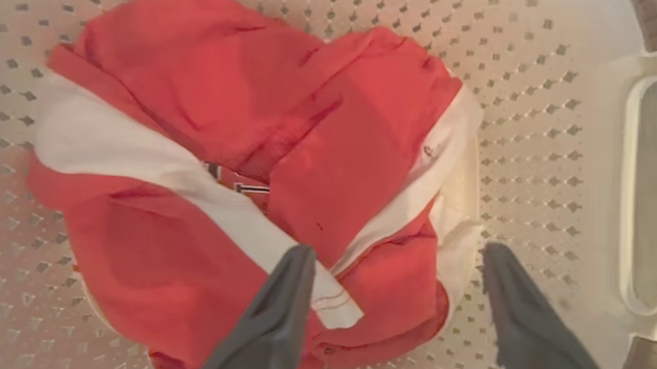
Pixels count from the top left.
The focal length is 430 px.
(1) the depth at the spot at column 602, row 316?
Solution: 0.171 metres
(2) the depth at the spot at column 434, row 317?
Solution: 0.249 metres
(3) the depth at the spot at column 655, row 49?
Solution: 0.146 metres
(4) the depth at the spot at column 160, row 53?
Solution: 0.239 metres
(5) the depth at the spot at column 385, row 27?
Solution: 0.235 metres
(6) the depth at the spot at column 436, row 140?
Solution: 0.258 metres
